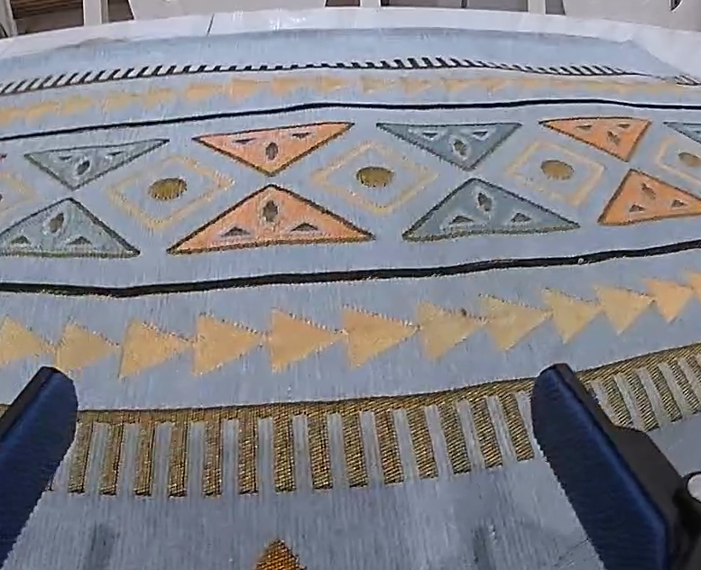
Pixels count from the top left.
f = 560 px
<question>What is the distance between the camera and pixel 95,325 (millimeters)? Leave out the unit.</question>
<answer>192</answer>
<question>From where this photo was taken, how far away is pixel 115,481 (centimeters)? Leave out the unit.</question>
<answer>14.9</answer>
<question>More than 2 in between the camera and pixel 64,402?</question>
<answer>yes</answer>
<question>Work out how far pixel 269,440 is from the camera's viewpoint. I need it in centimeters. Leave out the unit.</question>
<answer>16.5</answer>
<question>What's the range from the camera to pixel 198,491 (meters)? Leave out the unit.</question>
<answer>0.151</answer>
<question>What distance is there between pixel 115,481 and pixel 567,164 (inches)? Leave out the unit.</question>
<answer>10.2</answer>
